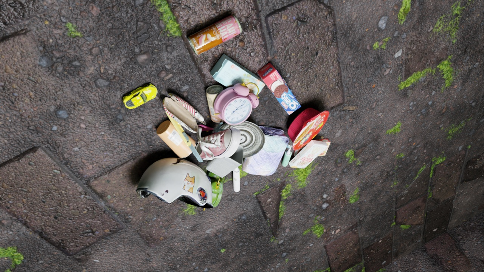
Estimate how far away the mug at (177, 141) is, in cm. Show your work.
Edge pixels: (158, 126), (191, 153)
Actual span: about 14.2 cm
Apparent span = sqrt((191 - 158)^2 + (153 - 126)^2) = 43 px
Focal length: about 350 px
Depth = focal length * actual span / apparent span = 350 * 14.2 / 43 = 115.6 cm
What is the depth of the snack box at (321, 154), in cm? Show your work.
Edge pixels: (295, 151), (326, 153)
Actual span: about 13.2 cm
Apparent span = sqrt((326 - 295)^2 + (153 - 151)^2) = 31 px
Depth = focal length * actual span / apparent span = 350 * 13.2 / 31 = 149.0 cm
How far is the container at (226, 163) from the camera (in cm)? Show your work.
Edge pixels: (206, 169), (243, 149)
Actual span: about 15.0 cm
Apparent span = sqrt((243 - 206)^2 + (169 - 149)^2) = 42 px
Depth = focal length * actual span / apparent span = 350 * 15.0 / 42 = 125.0 cm
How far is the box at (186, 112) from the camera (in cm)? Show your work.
Edge pixels: (168, 93), (205, 123)
Actual span: about 14.9 cm
Apparent span = sqrt((205 - 168)^2 + (123 - 93)^2) = 48 px
Depth = focal length * actual span / apparent span = 350 * 14.9 / 48 = 108.6 cm
